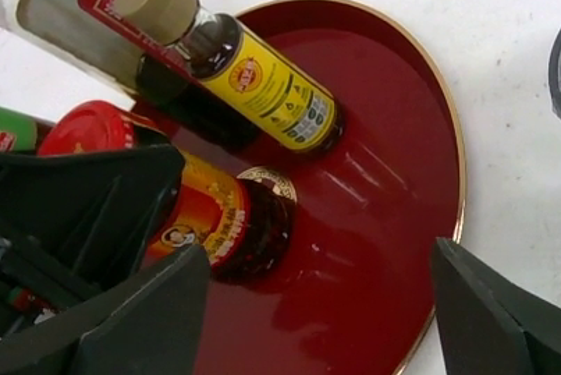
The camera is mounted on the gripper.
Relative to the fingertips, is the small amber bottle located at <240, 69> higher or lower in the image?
higher
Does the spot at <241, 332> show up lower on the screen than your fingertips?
yes
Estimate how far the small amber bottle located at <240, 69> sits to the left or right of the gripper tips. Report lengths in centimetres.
left 4.2 centimetres
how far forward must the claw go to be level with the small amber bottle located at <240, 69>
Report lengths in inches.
~5.3 inches
